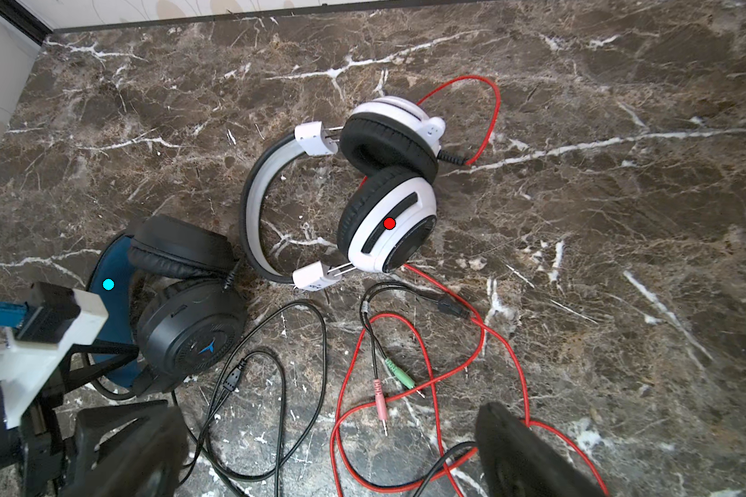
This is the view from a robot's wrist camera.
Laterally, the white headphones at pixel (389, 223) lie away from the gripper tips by 0.048 m right.
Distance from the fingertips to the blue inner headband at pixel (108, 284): 0.386 m.
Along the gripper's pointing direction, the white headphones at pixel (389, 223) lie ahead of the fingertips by 0.167 m.
